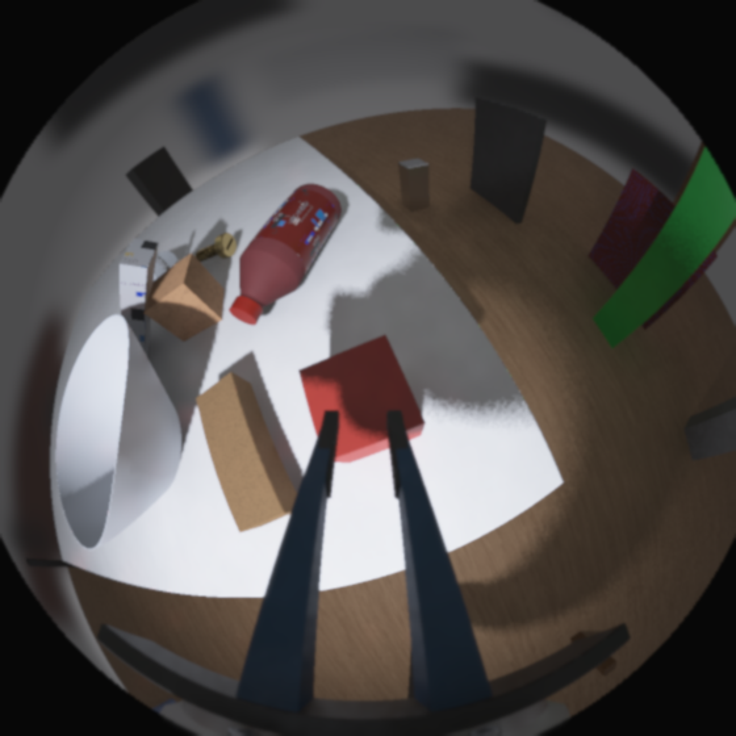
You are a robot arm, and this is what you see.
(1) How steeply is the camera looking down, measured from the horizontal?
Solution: 66°.
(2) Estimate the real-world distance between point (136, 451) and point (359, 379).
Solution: 0.169 meters.
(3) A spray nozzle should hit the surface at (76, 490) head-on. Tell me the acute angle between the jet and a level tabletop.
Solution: 25°.
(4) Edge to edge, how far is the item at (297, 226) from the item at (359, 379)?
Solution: 0.087 meters.
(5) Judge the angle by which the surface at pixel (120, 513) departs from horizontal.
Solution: 68°.
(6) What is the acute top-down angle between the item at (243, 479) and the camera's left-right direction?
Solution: 60°.
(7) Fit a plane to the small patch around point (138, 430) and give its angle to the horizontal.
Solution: 66°.
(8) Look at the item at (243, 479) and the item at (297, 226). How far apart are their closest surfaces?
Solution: 0.050 meters.
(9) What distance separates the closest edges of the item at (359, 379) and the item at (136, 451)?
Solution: 0.128 meters.
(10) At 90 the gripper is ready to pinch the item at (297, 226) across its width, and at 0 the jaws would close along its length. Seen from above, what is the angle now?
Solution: 73°.
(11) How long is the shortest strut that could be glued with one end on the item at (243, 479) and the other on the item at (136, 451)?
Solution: 0.036 meters.
